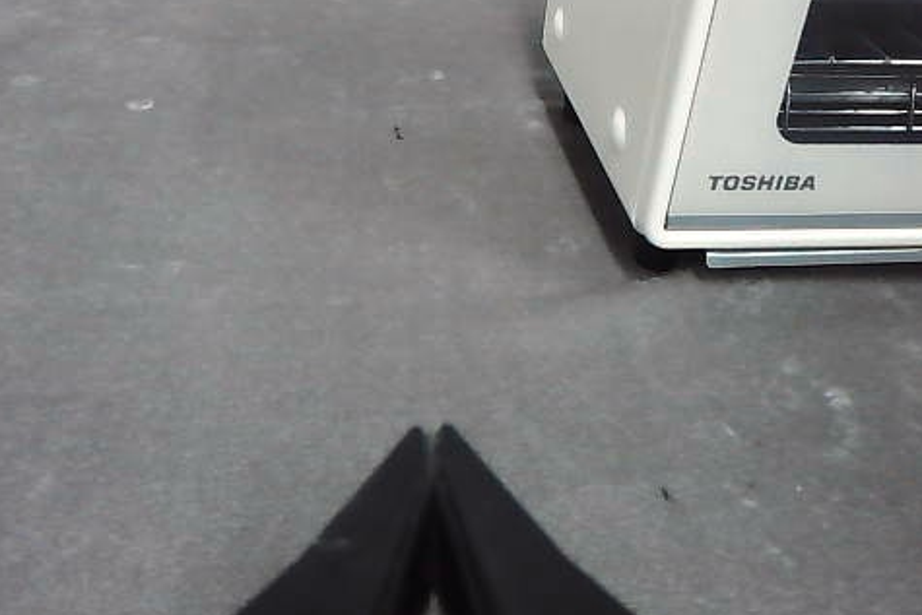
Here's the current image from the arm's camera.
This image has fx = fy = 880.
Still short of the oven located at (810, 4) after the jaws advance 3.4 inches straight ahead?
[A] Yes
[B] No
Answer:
A
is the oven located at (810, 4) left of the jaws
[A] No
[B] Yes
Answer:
A
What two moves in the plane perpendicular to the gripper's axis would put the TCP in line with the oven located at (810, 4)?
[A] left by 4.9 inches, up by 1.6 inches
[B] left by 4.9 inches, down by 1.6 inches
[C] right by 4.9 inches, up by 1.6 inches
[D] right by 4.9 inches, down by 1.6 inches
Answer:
C
